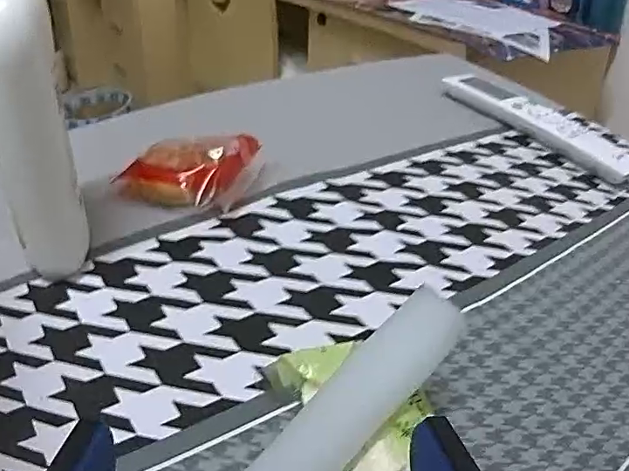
the snack packet @ x=181, y=171 maximum length	85 millimeters
the snack packet @ x=181, y=171 camera range	289 millimeters
